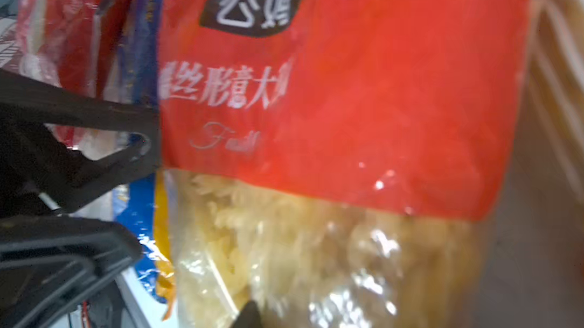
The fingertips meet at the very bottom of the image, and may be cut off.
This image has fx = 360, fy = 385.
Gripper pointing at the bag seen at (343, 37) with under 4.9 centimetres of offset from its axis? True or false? False
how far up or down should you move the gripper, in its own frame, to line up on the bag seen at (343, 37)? Move 66 millimetres up.
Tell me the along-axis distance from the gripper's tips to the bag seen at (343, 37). 14 millimetres or so.
